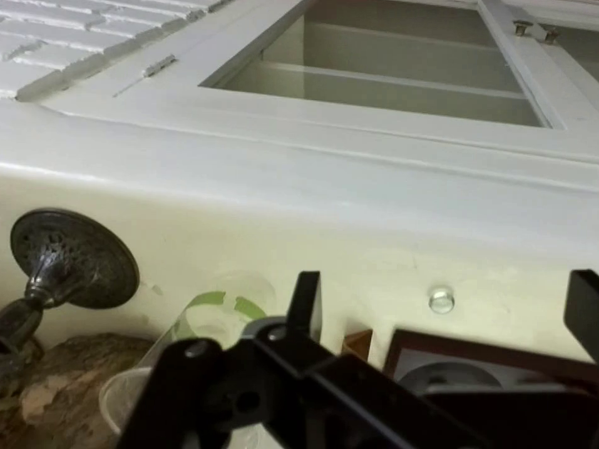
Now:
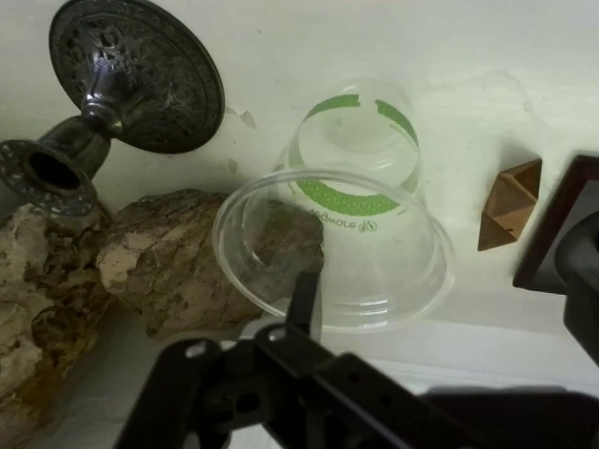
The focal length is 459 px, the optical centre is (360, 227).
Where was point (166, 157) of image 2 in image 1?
[92, 310]
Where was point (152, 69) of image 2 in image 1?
[84, 260]
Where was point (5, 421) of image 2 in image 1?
out of view
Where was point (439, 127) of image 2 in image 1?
hidden
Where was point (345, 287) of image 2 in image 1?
hidden
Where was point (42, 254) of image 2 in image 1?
out of view
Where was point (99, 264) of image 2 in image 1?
[22, 400]
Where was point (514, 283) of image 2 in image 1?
hidden
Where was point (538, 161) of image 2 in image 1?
[370, 330]
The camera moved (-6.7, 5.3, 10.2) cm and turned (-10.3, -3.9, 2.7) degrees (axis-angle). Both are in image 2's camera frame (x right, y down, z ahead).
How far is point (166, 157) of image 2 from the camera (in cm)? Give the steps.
In image 1: (92, 310)
Lens distortion: small
With the camera's turn undone = (92, 310) rotated by (10.3, 3.9, -2.7) degrees = (139, 236)
Shift in y = 236 − 157 = 79 px
Pixels from centre = 236 − 227 = 9 px
Depth = (focal length × move down − pixels from centre × move ahead) ÷ shift = (459 × 5.3 − 9 × 10.2) ÷ 79 = (2432.7 − 91.8) ÷ 79 = 2340.9 ÷ 79 = 29.6 cm
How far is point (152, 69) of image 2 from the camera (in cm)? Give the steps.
In image 1: (84, 260)
Lens distortion: small
With the camera's turn undone = (84, 260) rotated by (10.3, 3.9, -2.7) degrees = (125, 189)
Shift in y = 189 − 69 = 120 px
Pixels from centre = 189 − 227 = -38 px
Depth = (focal length × move down − pixels from centre × move ahead) ÷ shift = (459 × 5.3 − (-38) × 10.2) ÷ 120 = (2432.7 − (-387.6)) ÷ 120 = 2820.3 ÷ 120 = 23.5 cm
